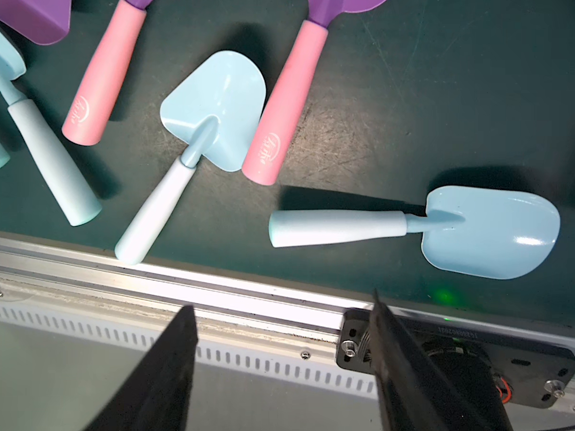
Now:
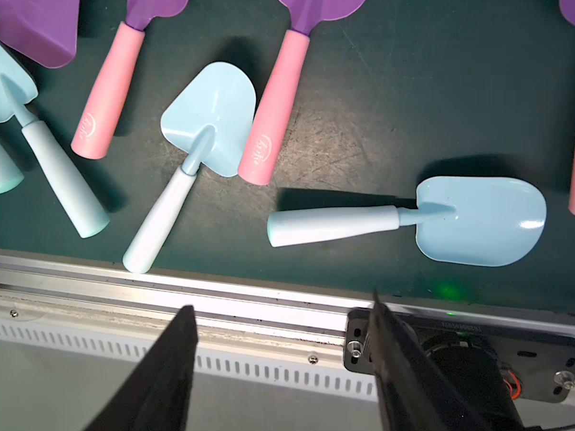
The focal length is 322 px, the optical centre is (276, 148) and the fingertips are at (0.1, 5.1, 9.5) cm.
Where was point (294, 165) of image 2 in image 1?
[301, 163]
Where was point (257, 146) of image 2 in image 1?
[265, 144]
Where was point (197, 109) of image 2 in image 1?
[201, 99]
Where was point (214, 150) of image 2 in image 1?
[216, 142]
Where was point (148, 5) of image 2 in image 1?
out of view
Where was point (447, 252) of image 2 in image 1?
[452, 262]
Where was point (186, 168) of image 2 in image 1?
[186, 159]
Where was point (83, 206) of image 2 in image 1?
[73, 192]
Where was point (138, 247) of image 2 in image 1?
[131, 238]
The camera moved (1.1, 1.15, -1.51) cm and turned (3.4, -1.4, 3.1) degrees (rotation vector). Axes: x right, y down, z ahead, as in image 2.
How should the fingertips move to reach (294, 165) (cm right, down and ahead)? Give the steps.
Same point in image 1: (301, 163)
Lens distortion: small
With the camera's turn undone = (301, 163) rotated by (-3.4, 1.4, -3.1) degrees = (310, 181)
Disparity in x = 310 - 294 = 16 px
Pixels from centre = 310 - 276 = 34 px
Depth = (focal length * move right - pixels from centre * move ahead) / disparity = (322 * 1.1 - 34 * (-1.51)) / 16 = (354.2 - (-51.34)) / 16 = 405.54 / 16 = 25.3 cm
Right of the camera = (x - centre x) * depth / focal length = (294 - 276) * 25.3 / 322 = 1.4 cm
Down from the camera = (y - centre y) * depth / focal length = (165 - 148) * 25.3 / 322 = 1.3 cm
Offset = (right, down, depth) - fingertips = (1.4, 1.3, 25.3) - (0.1, 5.1, 9.5) = (1.3, -3.8, 15.8) cm
Between the fingers? no
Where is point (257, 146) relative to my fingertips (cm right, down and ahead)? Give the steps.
Same point in image 1: (265, 144)
Lens distortion: small
With the camera's turn undone = (265, 144) rotated by (-3.4, 1.4, -3.1) degrees = (273, 163)
Disparity in y = 163 - 146 = 17 px
Pixels from centre = 163 - 148 = 15 px
Depth = (focal length * move down - pixels from centre * move ahead) / disparity = (322 * 1.15 - 15 * (-1.51)) / 17 = (370.3 - (-22.65)) / 17 = 392.95 / 17 = 23.1 cm
Right of the camera = (x - centre x) * depth / focal length = (257 - 276) * 23.1 / 322 = -1.4 cm
Down from the camera = (y - centre y) * depth / focal length = (146 - 148) * 23.1 / 322 = -0.1 cm
Offset = (right, down, depth) - fingertips = (-1.4, -0.1, 23.1) - (0.1, 5.1, 9.5) = (-1.5, -5.2, 13.6) cm
Between the fingers? no
